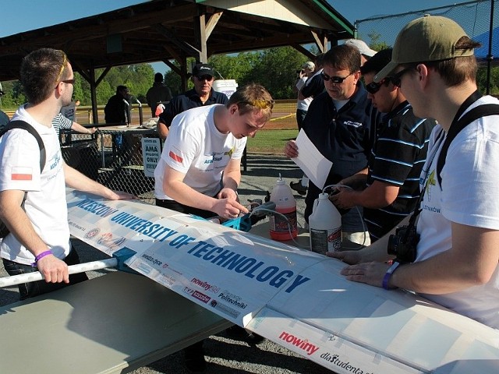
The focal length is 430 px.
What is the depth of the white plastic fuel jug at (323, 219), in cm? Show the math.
Endpoints: (323, 192), (325, 253)
Actual size ≈ 32.6 cm
Size in pixels = √((325 - 323)² + (253 - 192)²) = 61 px
Distance from the camera = focal length × actual size / size in pixels = 430 × 32.6 / 61 = 229.8 cm
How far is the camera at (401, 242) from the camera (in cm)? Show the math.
Endpoints: (404, 225), (404, 263)
Actual size ≈ 14.0 cm
Size in pixels = 263 - 225 = 38 px
Distance from the camera = focal length × actual size / size in pixels = 430 × 14.0 / 38 = 158.4 cm
